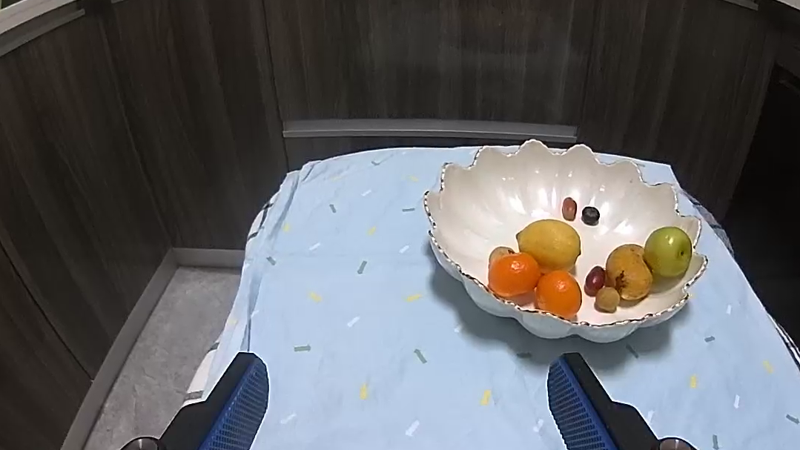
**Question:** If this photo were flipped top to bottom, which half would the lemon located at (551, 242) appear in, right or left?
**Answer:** right

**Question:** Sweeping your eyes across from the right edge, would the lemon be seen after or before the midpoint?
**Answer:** before

